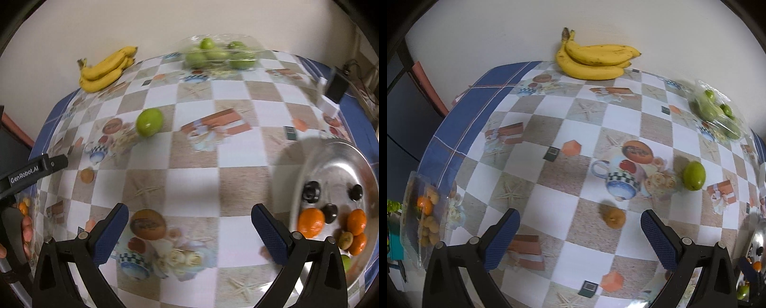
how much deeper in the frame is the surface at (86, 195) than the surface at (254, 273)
8.4 centimetres

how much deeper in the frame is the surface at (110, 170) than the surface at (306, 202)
7.9 centimetres

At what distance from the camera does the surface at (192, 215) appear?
16.3 centimetres

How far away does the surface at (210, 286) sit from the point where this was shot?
12.1 centimetres

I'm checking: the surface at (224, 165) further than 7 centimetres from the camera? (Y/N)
Y

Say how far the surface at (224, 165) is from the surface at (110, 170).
17.7 centimetres

